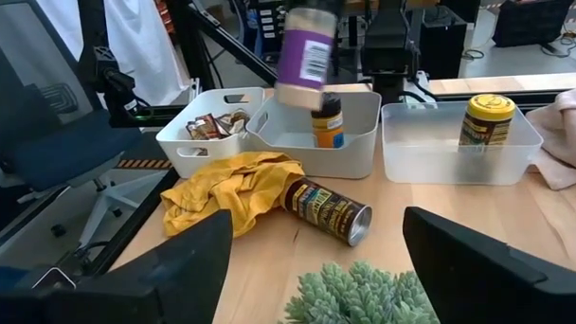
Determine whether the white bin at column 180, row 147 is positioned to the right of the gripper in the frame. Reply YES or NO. NO
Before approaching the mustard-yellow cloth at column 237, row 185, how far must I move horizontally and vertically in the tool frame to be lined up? The sideways and vertical offset from the gripper's axis to the mustard-yellow cloth at column 237, row 185 is 0.077 m to the left and 0.106 m down.
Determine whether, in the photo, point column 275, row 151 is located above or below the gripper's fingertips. Point column 275, row 151 appears above the gripper's fingertips in the photo.
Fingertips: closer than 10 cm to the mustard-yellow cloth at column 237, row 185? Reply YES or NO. NO
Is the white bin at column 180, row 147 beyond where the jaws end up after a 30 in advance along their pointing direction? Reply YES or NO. NO
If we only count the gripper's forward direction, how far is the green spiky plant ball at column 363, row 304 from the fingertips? The forward offset of the green spiky plant ball at column 363, row 304 from the gripper's fingertips along the tool axis is 0.034 m.
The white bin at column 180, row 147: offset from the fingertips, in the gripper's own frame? In the tool frame, the offset from the fingertips to the white bin at column 180, row 147 is 0.179 m to the left, 0.082 m down and 0.371 m forward.
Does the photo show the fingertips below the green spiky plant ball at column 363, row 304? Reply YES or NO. NO.
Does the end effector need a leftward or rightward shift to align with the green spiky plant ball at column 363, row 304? From the hand's current position, the green spiky plant ball at column 363, row 304 is to the right.
